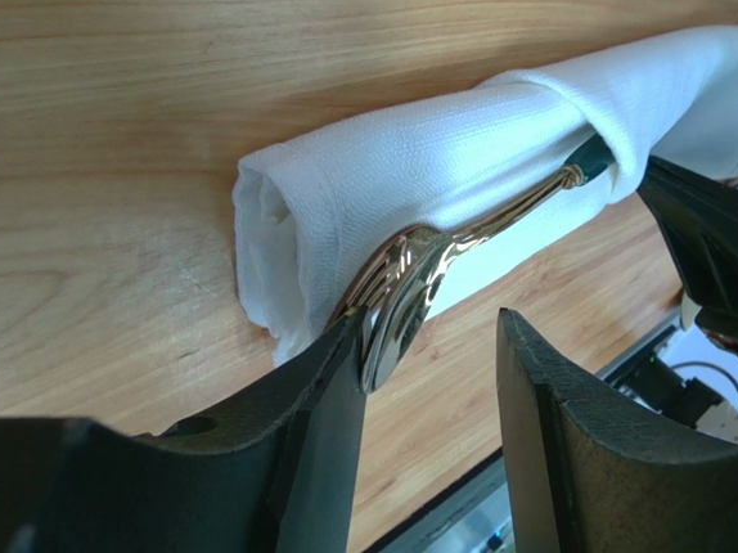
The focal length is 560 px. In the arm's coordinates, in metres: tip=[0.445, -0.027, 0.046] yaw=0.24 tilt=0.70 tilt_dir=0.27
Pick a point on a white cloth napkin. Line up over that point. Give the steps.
White cloth napkin: at (422, 161)
Going straight down, the gripper lands at: (422, 307)
Offset right in the image ≈ 0.011 m
Offset up in the image ≈ 0.036 m
Image right, in the arm's axes = (cos(yaw), sin(yaw)) = (cos(0.24), sin(0.24)) = (0.971, 0.238)
Image up, in the arm's axes = (-sin(yaw), cos(yaw)) = (-0.238, 0.971)
Move = offset right × image right + offset up × image up = 0.011 × (0.971, 0.238) + 0.036 × (-0.238, 0.971) = (0.002, 0.038) m
New position = tip + move = (0.445, -0.027) + (0.002, 0.038) = (0.447, 0.011) m
Distance to move = √(0.002² + 0.038²) = 0.038 m
Lined up before the move (within 0.02 m)? 0.038 ≥ 0.02, so no
